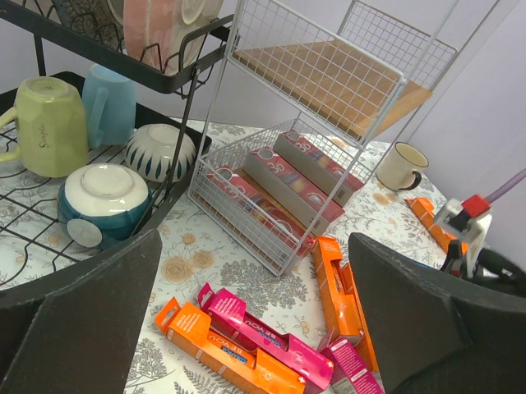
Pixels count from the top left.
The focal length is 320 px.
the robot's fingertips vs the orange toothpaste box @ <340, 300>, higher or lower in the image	Higher
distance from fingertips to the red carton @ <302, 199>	0.399 m
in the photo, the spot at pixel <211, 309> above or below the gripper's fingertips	Below
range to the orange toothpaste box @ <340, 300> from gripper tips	0.334 m
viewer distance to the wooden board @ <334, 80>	0.346 m
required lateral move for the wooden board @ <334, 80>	Right
